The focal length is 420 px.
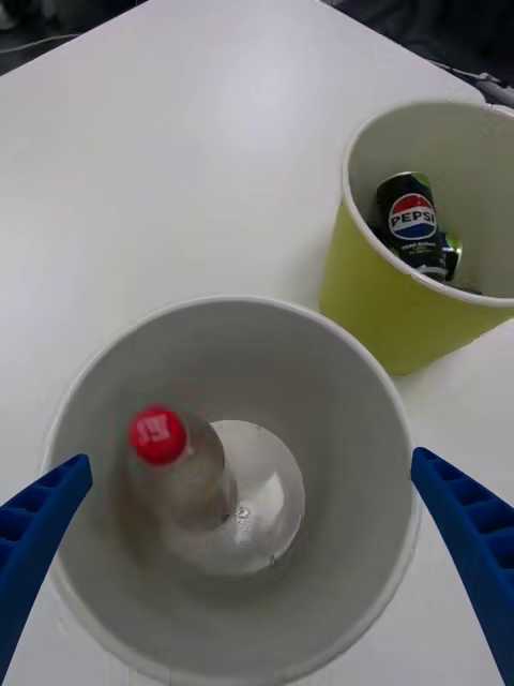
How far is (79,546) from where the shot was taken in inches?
9.01

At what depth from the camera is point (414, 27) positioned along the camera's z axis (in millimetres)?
1651

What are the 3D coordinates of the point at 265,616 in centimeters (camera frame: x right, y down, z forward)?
(0.6, 16.9, 26.0)

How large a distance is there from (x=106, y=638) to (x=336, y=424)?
0.658 feet

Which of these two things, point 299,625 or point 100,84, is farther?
point 100,84

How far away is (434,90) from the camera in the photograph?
707 mm

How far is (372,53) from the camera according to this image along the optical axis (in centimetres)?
73.0

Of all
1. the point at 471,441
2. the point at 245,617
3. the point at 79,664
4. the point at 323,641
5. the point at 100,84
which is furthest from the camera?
the point at 100,84

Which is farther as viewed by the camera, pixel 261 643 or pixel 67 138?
pixel 67 138

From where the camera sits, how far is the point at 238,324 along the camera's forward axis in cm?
29.1

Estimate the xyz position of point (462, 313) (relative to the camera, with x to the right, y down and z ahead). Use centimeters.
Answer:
(15.0, -2.3, 30.4)

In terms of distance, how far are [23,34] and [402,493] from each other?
2.234 meters

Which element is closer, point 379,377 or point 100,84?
point 379,377

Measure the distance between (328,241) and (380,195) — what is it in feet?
0.458

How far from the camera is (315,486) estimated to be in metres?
0.381

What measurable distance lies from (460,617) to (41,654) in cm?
38.7

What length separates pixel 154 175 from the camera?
58.2 centimetres

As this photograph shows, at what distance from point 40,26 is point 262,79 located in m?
1.621

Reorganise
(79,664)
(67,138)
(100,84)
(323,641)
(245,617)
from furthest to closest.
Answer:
(100,84) → (67,138) → (79,664) → (245,617) → (323,641)

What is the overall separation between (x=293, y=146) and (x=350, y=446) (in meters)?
0.486

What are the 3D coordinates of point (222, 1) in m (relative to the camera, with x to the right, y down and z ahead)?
(-0.061, -0.625, 0.759)

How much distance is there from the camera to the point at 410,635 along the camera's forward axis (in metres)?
0.393

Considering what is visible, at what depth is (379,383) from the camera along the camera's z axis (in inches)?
10.21
